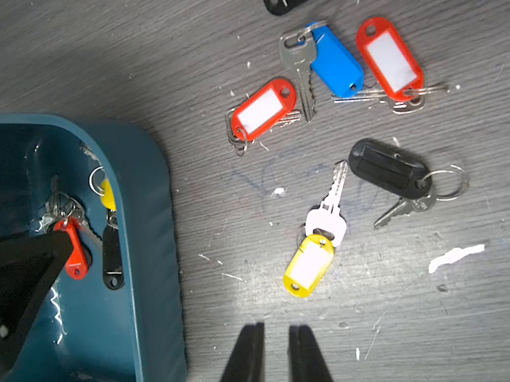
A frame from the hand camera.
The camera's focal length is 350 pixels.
Operator: In the image, which direction should the red-tagged key seen at (396, 70) be nudged to increase its distance from the bare silver key seen at (299, 52), right or left?
Robot: Right.
Operator: If the red-tagged key seen at (396, 70) is going to bump into the yellow-tagged key seen at (316, 252) by moving sideways, it has to move which way in the picture, left or right?
Robot: Left.
Operator: Turning the picture 90 degrees clockwise into portrait, which half would hold the black-tagged key seen at (390, 168), the top or bottom?
Robot: Bottom.
Operator: If the image is cropped to the columns between its left edge and the bare silver key seen at (299, 52)'s center, is the black-tagged key seen at (390, 168)'s center inside the crop?
Robot: No.
Operator: Looking from the bottom of the picture upward, is the black-tagged key seen at (390, 168) seen earlier than the red-tagged key seen at (396, 70)?
Robot: Yes.
